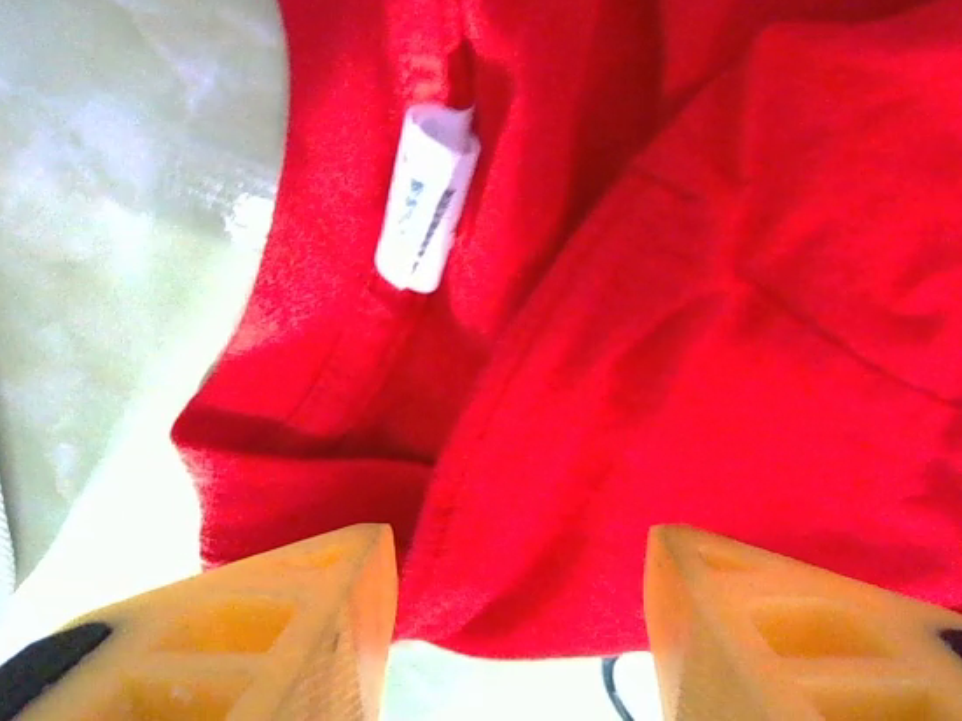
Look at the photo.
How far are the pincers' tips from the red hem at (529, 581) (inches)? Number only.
2.4
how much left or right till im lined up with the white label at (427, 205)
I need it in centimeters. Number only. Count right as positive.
-1.6
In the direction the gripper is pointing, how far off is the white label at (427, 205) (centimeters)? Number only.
3.8
